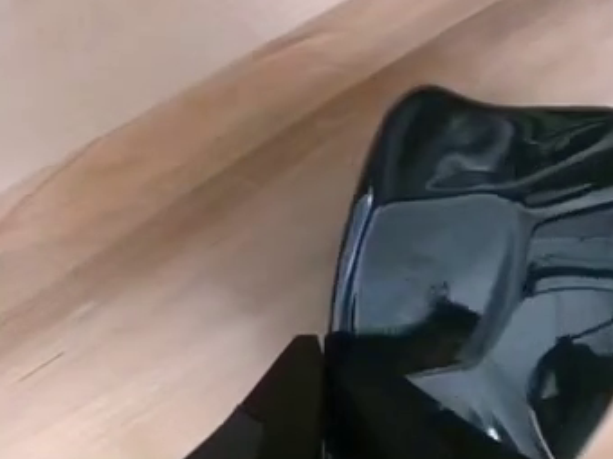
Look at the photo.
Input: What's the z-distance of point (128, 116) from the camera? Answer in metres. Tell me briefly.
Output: Point (128, 116) sits 0.097 metres from the camera.
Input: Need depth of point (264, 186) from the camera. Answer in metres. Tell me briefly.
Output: Point (264, 186) has a depth from the camera of 0.110 metres.
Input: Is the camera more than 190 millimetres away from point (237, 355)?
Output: No
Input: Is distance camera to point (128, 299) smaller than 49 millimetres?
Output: No
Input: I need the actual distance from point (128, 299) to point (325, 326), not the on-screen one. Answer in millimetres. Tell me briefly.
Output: In the real scene, point (128, 299) and point (325, 326) are separated by 43 millimetres, point to point.
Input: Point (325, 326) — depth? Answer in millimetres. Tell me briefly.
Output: Looking through the camera, point (325, 326) is about 128 millimetres away.
